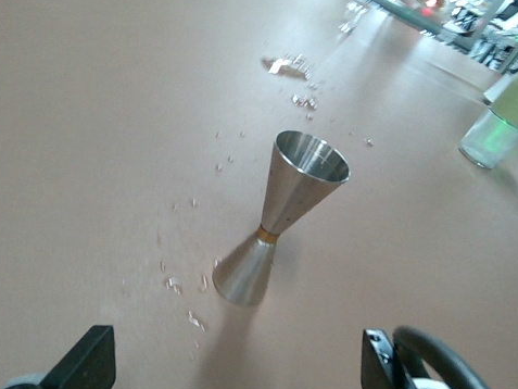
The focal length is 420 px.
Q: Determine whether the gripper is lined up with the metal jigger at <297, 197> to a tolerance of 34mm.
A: No
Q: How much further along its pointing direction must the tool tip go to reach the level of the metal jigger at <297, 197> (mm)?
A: 75mm
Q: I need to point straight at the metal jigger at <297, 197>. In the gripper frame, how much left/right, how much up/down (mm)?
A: Right 28mm and up 52mm
